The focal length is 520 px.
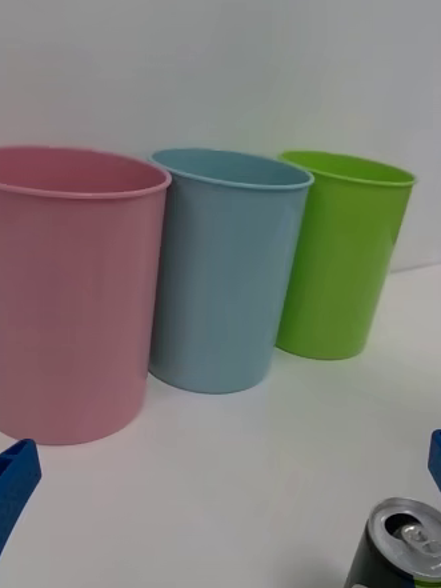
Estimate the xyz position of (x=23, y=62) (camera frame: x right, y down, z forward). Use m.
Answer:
(-0.171, -0.202, 0.462)

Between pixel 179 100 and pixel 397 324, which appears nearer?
pixel 179 100

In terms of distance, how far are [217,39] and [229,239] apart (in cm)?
23.1

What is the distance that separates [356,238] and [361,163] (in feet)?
0.511

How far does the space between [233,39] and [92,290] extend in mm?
332

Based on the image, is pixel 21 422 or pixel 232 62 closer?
pixel 21 422

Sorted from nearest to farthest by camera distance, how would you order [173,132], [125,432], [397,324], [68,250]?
[68,250]
[125,432]
[173,132]
[397,324]

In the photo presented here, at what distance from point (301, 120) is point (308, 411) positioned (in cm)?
36.2

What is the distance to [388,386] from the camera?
23.80 inches

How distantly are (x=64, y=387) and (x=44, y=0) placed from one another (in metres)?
0.326

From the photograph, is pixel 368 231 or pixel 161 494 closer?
pixel 161 494

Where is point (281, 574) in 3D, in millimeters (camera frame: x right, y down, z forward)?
(43, 197, 362)

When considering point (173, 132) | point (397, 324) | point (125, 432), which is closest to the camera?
point (125, 432)

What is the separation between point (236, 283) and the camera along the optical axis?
49.7 cm

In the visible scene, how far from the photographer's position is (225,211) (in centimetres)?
46.1

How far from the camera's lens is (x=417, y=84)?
75.6 centimetres

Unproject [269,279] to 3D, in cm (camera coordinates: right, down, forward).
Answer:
(4.8, -1.4, 51.2)

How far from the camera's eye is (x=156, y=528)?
38.8 cm

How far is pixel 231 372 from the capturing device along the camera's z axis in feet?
1.780

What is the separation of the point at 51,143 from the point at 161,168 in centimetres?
12.1

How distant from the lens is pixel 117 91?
51.8 cm

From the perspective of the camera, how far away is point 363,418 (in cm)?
54.2

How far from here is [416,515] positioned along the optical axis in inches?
11.45
